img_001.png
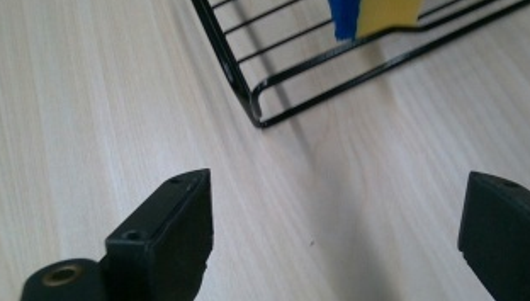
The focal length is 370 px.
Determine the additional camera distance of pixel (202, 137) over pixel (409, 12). 5.3 cm
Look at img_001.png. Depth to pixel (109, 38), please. 23.9 cm
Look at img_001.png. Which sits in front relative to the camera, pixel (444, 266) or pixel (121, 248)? Pixel (121, 248)
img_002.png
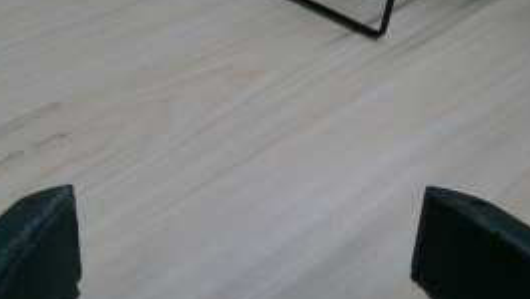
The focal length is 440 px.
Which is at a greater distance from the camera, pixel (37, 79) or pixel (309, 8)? Pixel (309, 8)
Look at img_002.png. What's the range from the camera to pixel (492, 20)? 31.0 cm
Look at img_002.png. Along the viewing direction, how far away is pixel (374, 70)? 26.7 cm
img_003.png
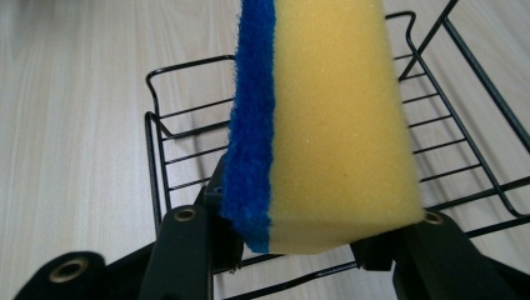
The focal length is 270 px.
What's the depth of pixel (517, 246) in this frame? 17.8 cm
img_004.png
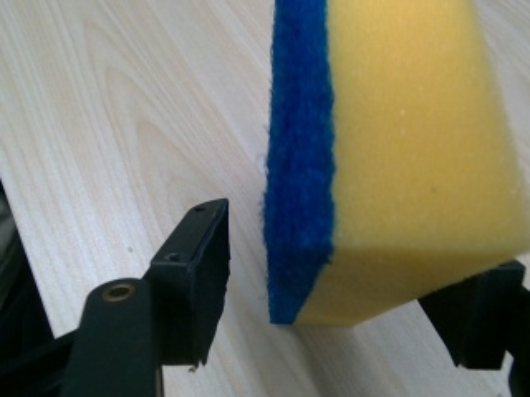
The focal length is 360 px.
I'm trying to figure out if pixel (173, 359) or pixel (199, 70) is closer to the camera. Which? Pixel (173, 359)
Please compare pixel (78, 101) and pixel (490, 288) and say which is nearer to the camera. Pixel (490, 288)
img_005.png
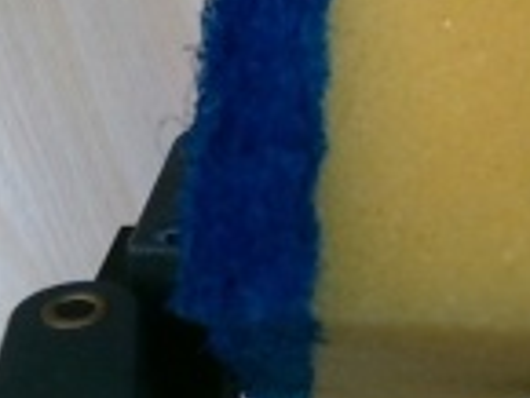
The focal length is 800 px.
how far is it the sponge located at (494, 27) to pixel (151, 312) 4.4 cm
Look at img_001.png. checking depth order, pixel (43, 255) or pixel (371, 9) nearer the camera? Pixel (371, 9)
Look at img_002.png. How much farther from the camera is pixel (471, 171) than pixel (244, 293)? 5.0 cm
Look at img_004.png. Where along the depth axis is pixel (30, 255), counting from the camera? 16.0 cm
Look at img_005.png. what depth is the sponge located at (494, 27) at 5.2 cm
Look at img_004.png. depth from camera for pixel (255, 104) 18.7 cm
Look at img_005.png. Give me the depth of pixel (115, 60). 21.2 cm
